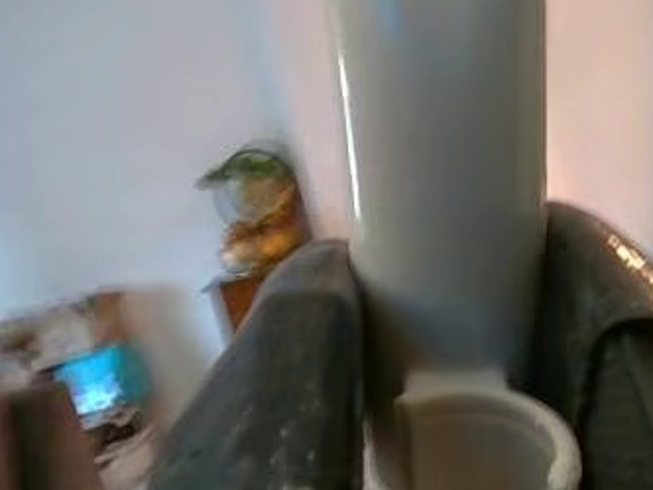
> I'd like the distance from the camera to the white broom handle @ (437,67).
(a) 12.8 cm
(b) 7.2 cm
b
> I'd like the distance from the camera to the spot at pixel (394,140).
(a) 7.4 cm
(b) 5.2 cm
a
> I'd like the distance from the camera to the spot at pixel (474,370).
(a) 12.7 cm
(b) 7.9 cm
b
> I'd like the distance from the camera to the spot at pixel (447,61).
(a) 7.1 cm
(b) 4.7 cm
a
